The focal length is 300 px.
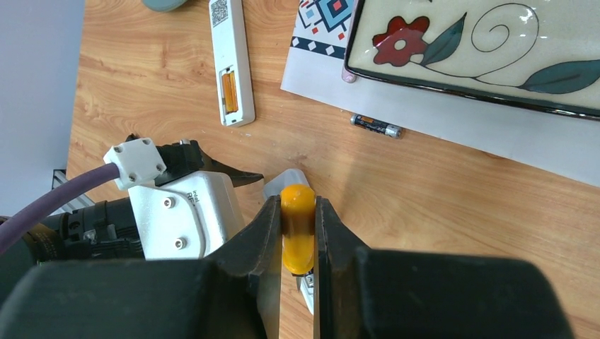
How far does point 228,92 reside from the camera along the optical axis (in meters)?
0.329

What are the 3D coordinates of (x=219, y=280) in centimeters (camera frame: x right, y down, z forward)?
(-1.1, 1.6, 4.2)

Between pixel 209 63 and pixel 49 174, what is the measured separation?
1.856 ft

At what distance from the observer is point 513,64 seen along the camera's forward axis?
0.182 metres

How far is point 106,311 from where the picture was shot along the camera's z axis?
0.103 ft

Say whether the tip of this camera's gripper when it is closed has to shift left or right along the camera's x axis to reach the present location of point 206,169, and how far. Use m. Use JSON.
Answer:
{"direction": "left", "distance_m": 0.041}

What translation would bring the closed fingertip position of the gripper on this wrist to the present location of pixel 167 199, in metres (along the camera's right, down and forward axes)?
(-0.055, -0.003, -0.007)

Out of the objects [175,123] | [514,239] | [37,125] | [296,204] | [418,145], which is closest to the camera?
[296,204]

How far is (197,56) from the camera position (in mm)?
391

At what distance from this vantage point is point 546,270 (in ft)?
0.613

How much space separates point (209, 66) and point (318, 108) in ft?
0.571

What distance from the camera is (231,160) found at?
1.155ft

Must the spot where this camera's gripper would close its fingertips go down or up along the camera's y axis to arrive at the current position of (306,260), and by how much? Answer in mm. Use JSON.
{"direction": "down", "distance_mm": 27}

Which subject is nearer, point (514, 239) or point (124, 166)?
point (124, 166)

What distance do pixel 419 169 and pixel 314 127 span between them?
10.2 cm

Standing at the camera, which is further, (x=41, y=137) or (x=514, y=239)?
(x=41, y=137)

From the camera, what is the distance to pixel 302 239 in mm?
139

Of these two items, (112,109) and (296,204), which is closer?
(296,204)

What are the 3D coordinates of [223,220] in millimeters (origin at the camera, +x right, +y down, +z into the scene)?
(-35, 25, 145)

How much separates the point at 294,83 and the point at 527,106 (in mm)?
185

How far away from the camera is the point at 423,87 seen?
207 mm

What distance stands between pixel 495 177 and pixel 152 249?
0.214m

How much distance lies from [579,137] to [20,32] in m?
0.829

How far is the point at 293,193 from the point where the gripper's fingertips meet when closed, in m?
0.020

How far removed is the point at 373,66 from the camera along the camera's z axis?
230 mm

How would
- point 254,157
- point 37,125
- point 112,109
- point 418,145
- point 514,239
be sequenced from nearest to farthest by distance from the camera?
1. point 514,239
2. point 418,145
3. point 254,157
4. point 112,109
5. point 37,125

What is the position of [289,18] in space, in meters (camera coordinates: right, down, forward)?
(-0.007, -0.150, 0.304)
